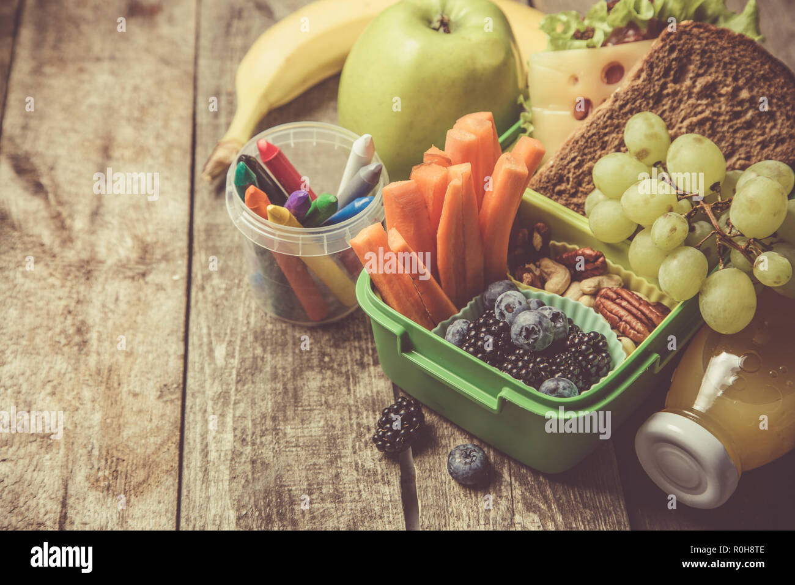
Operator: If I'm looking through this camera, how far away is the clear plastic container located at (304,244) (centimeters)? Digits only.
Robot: 44.3
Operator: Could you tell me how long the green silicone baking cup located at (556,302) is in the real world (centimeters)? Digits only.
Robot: 7.9
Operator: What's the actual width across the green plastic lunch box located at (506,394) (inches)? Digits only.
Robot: 4.9
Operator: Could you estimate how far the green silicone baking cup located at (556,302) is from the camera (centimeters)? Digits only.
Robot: 44.6
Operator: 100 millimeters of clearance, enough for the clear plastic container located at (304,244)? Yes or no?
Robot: Yes
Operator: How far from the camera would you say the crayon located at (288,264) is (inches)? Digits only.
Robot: 17.9
